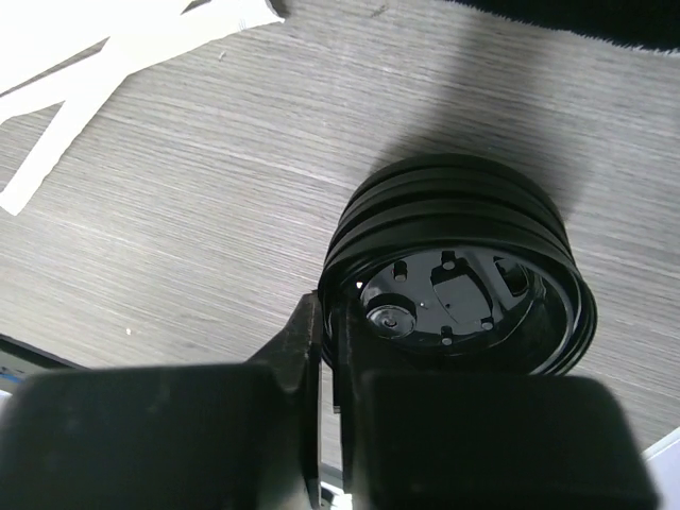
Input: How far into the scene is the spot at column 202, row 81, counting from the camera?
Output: The camera is 7.0 inches from the spot at column 202, row 81.
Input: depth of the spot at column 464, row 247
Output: Maybe 4.6 inches.
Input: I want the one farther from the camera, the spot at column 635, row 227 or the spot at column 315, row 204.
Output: The spot at column 315, row 204 is deeper.
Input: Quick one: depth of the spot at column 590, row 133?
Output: Approximately 5.7 inches.
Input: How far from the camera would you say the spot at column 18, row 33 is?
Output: The spot at column 18, row 33 sits about 7.3 inches away.
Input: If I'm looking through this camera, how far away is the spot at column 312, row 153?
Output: The spot at column 312, row 153 sits about 7.2 inches away.
